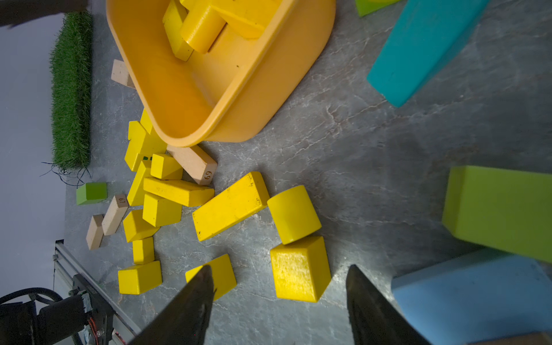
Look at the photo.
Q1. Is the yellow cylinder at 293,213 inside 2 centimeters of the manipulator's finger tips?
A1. no

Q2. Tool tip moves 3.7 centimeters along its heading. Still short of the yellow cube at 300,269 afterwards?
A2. no

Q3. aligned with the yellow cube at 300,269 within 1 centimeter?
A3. no

